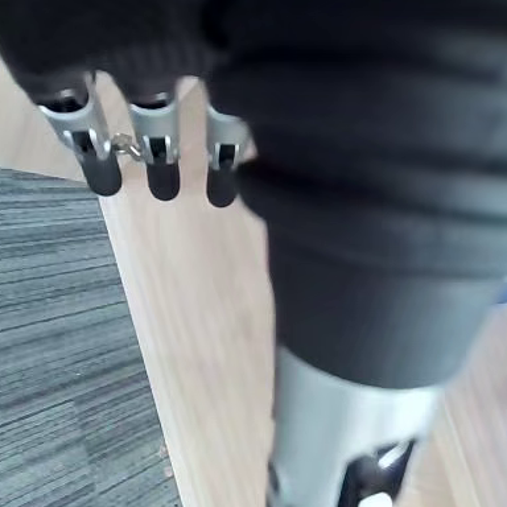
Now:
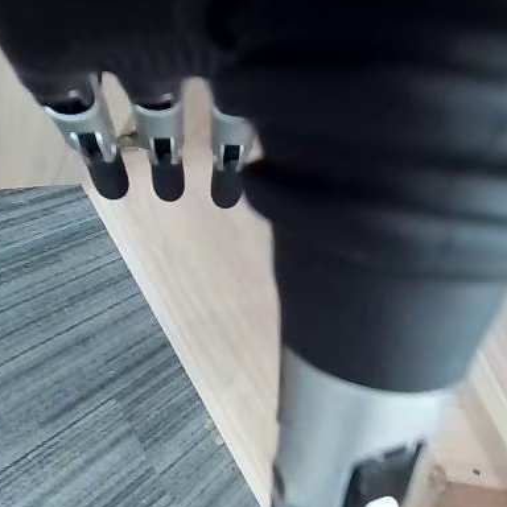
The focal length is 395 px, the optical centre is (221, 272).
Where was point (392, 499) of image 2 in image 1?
on the gripper
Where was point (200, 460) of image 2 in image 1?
[144, 488]
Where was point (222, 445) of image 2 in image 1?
[170, 478]
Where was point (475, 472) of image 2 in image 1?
out of view
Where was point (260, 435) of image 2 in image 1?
[212, 473]
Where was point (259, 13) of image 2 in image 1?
on the gripper
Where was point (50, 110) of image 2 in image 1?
on the gripper
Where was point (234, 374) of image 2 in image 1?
[199, 403]
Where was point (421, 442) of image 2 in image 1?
on the gripper
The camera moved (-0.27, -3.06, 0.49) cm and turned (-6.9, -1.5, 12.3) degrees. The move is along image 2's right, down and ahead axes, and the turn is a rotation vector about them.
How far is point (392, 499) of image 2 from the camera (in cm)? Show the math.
Same point in image 1: it moves with the camera, so can't triangulate
Depth by eye ≈ 7.8 cm
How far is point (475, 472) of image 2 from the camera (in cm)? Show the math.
Same point in image 1: out of view, so can't triangulate
Depth by eye ≈ 66.6 cm
